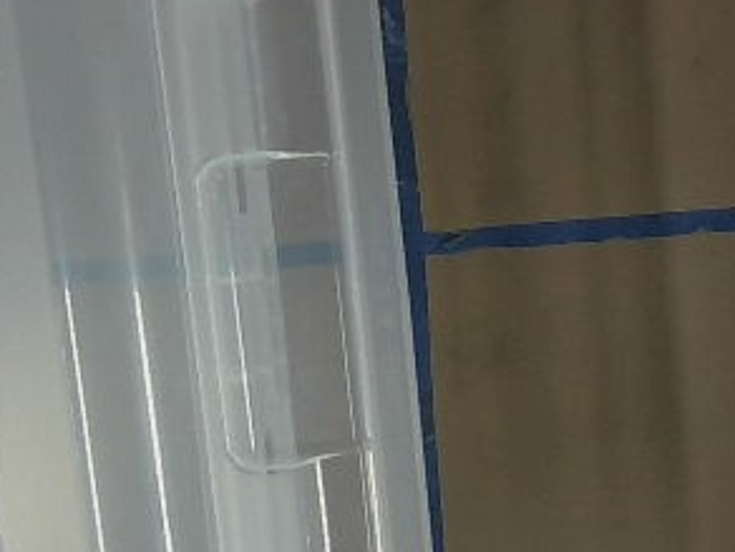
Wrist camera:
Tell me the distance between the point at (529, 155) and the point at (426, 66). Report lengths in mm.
57
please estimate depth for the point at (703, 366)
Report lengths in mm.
502
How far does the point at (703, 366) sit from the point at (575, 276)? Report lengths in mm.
68
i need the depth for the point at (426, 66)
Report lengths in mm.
493
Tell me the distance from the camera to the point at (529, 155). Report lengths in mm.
495
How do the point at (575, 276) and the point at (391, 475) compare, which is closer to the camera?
point at (391, 475)
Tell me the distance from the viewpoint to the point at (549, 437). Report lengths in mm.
505
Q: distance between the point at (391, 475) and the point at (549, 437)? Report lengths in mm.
187
